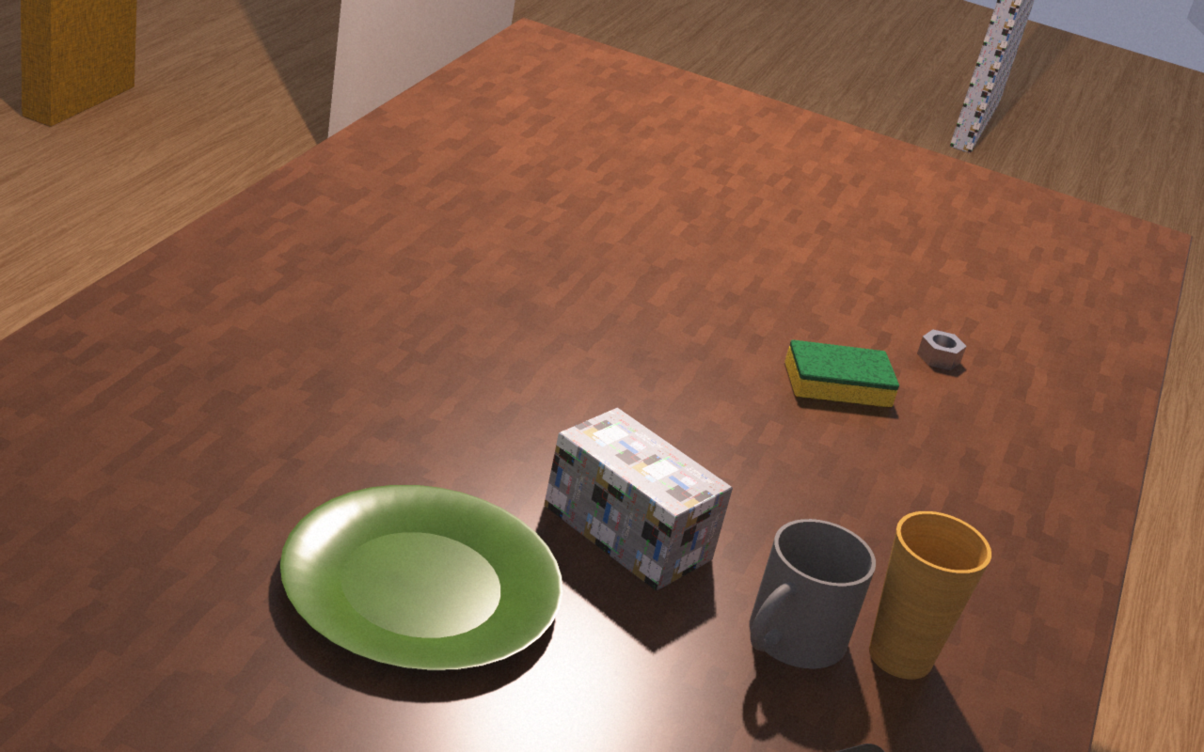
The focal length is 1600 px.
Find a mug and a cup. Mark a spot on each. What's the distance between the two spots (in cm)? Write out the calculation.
Mug: at (805, 603), depth ≈ 114.5 cm
Cup: at (926, 590), depth ≈ 113.3 cm
Offset across the image ≈ 8.4 cm
Depth offset = 114.5 - 113.3 = 1.2 cm
Distance = √(offset across the image² + depth offset²) = √(8.4² + 1.2²) = 8.5 cm
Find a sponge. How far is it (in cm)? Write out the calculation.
Location: (841, 373)
Edge pixels: (787, 367), (898, 380)
Size in the image = √((898 - 787)² + (380 - 367)²) = 112 px
Actual size ≈ 10.4 cm
Depth = focal length × actual size / size in the image = 1600 × 10.4 / 112 = 148.6 cm
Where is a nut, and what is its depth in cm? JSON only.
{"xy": [942, 350], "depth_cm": 157.7}
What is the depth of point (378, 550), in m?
1.193
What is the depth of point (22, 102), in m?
3.534
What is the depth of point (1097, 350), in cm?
168.1
